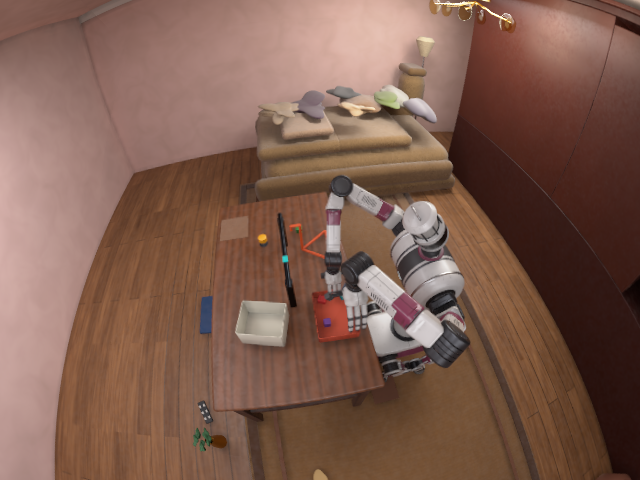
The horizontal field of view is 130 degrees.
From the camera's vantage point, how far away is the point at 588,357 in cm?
151.3

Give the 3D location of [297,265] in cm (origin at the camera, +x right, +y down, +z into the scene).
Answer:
(-12.9, 14.6, 160.7)

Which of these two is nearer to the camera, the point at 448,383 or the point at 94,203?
the point at 448,383

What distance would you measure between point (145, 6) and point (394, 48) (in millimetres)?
3442

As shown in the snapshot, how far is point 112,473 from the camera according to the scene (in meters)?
1.210

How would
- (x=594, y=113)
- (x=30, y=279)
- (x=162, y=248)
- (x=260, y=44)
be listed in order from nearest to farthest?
(x=594, y=113)
(x=30, y=279)
(x=162, y=248)
(x=260, y=44)

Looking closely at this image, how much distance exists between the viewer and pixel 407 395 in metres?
1.731

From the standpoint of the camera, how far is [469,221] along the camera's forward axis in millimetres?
2915

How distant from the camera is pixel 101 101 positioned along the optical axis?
284.6 centimetres

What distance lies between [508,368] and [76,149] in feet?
16.446

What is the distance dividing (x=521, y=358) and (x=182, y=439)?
2.752 m

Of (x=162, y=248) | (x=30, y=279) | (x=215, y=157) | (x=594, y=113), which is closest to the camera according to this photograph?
(x=594, y=113)

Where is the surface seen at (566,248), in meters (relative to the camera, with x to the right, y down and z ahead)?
(2.173, 0.075, 1.820)

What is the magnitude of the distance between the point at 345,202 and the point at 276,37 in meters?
2.362

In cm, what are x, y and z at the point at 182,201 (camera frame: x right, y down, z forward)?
(-176.1, -49.3, 330.1)

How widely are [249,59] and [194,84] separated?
2.720ft

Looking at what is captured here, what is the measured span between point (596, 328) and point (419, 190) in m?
2.423

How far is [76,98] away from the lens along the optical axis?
2269mm

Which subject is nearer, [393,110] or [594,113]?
[594,113]

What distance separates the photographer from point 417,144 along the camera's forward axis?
118.25 inches

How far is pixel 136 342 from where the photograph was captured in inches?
79.68

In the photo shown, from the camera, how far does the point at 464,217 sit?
296.1 centimetres

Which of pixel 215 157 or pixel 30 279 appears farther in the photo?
pixel 215 157
